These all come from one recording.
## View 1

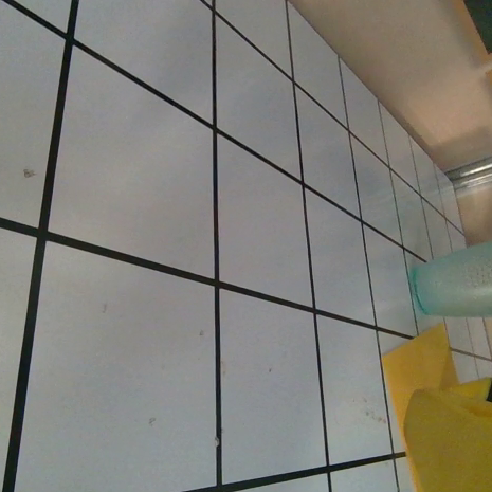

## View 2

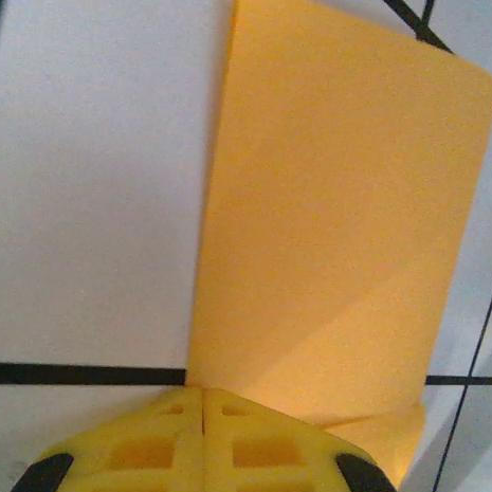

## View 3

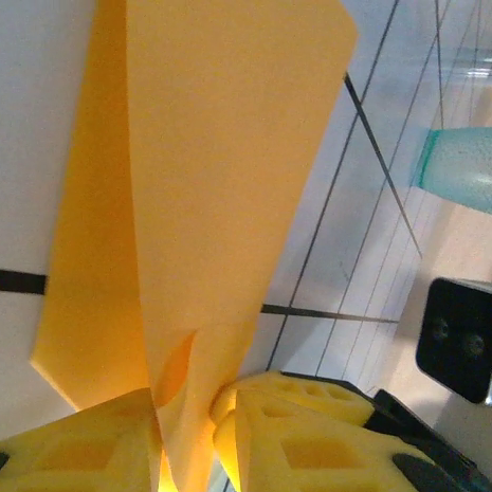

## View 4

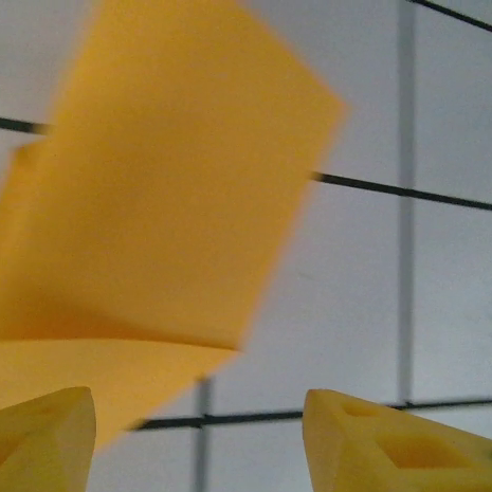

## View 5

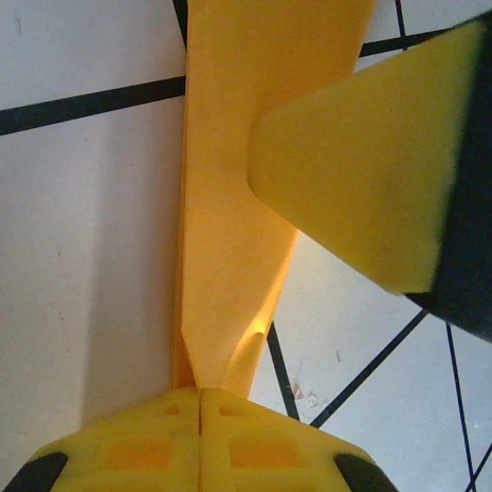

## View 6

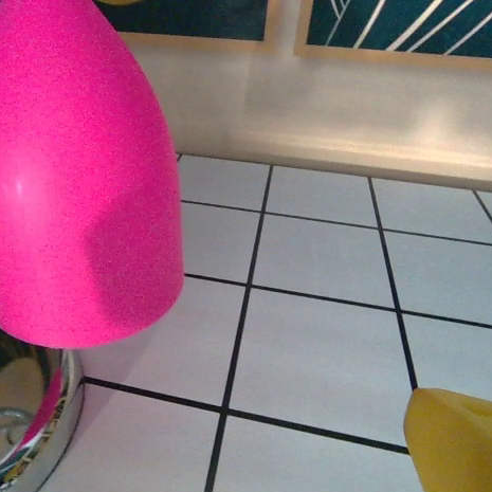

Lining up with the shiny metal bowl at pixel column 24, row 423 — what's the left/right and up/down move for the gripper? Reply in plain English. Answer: Shift 0.078 m to the left and 0.080 m down.
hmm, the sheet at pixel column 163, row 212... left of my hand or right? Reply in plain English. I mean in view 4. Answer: left
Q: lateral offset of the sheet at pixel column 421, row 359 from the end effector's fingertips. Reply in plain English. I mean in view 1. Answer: Should be 0.226 m to the right.
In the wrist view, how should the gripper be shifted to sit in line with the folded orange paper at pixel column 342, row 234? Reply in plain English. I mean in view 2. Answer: Needs 0.037 m to the right and 0.030 m up to point at the folded orange paper at pixel column 342, row 234.
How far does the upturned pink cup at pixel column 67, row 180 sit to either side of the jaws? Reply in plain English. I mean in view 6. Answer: Close to 0.037 m to the left.
